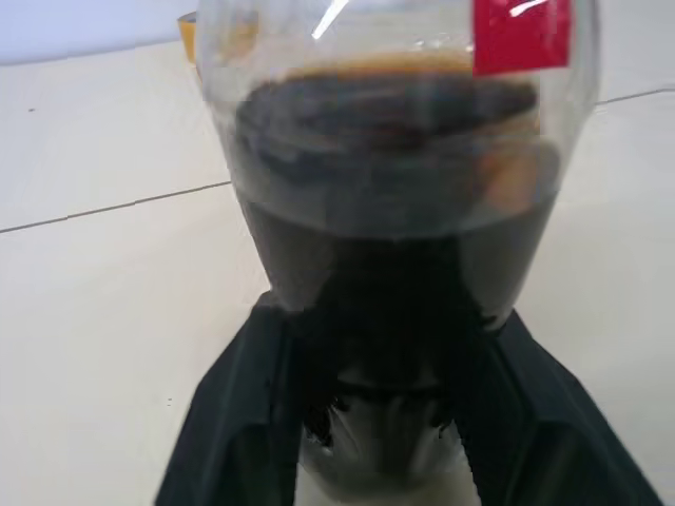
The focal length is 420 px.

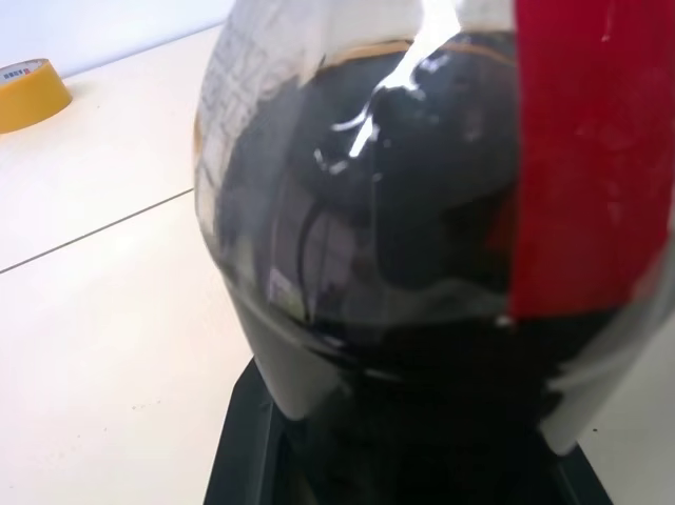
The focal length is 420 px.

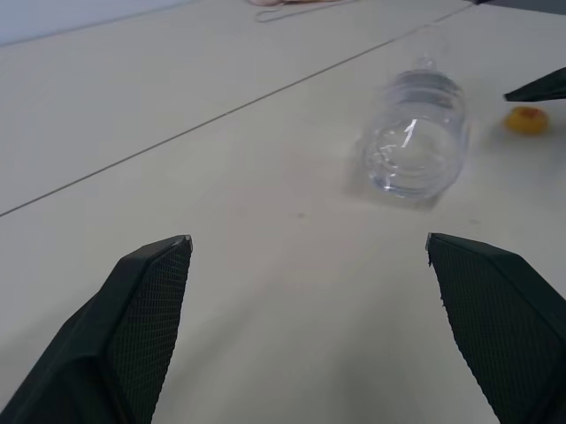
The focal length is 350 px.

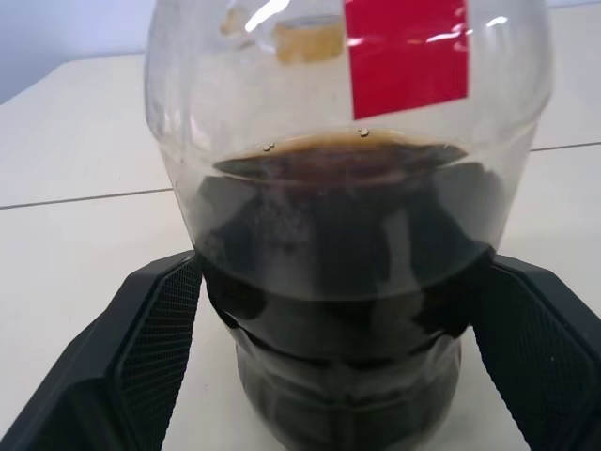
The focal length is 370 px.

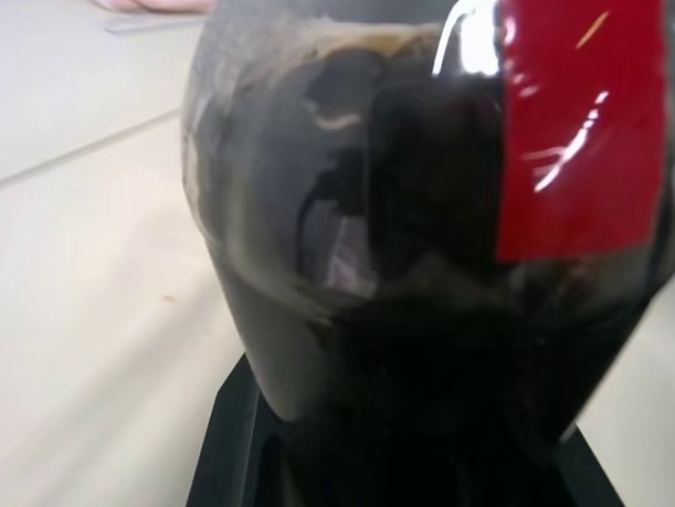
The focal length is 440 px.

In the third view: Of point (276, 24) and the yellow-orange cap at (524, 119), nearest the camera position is the yellow-orange cap at (524, 119).
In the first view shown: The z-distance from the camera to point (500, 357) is 67 millimeters.
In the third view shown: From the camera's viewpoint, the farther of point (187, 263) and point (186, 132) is point (186, 132).
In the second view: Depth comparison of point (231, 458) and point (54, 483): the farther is point (54, 483).
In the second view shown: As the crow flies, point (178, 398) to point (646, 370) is 147 millimeters.
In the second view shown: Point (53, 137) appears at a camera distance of 356 millimeters.
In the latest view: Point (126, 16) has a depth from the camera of 573 millimeters.
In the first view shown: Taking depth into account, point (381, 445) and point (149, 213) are 179 millimeters apart.
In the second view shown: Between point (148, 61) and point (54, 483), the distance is 463 millimeters.
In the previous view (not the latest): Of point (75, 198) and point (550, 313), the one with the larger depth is point (75, 198).
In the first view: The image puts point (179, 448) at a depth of 62 millimeters.
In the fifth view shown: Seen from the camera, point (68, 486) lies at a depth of 139 millimeters.
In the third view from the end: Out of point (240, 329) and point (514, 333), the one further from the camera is point (240, 329).
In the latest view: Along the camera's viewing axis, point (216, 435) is 67 millimeters out.
